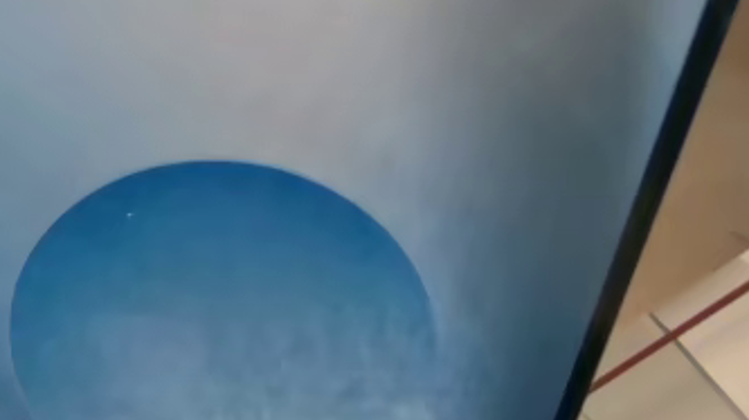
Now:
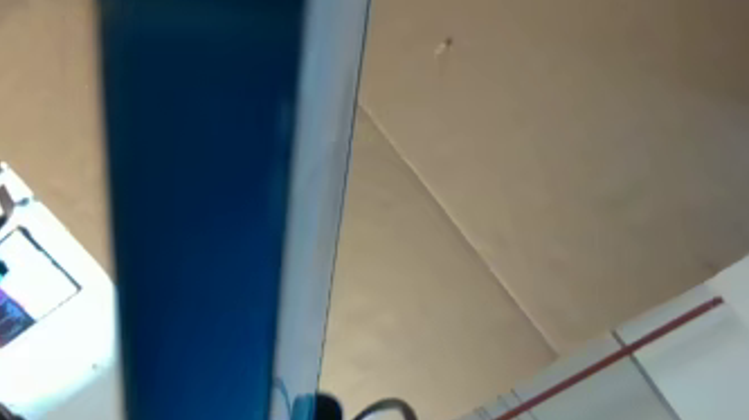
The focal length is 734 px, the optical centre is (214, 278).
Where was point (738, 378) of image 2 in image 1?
out of view
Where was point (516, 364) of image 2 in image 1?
hidden
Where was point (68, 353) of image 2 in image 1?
hidden
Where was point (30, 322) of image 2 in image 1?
hidden
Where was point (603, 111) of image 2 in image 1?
hidden
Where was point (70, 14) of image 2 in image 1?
hidden
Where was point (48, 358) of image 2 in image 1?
hidden
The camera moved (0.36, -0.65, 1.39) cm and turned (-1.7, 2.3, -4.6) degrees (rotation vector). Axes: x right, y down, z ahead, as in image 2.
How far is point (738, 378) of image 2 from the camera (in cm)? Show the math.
Same point in image 1: out of view, so can't triangulate
Depth by eye ≈ 260.9 cm
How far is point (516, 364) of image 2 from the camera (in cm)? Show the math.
Same point in image 1: hidden, so can't triangulate
Depth by eye ≈ 93.6 cm
